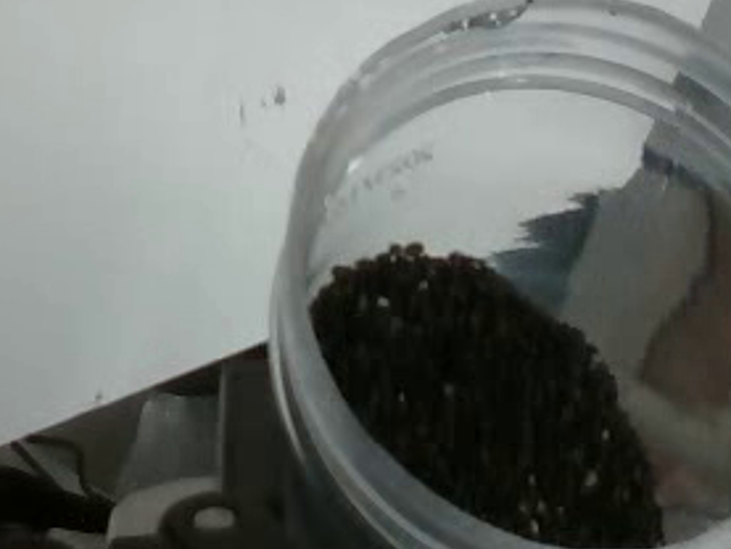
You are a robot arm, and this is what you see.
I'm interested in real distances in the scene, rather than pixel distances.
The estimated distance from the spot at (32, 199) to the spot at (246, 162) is 10.4 centimeters.
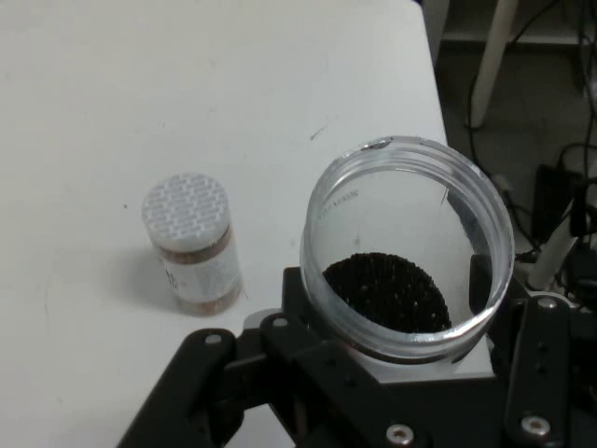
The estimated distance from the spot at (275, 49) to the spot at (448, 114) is 80.4 centimeters.
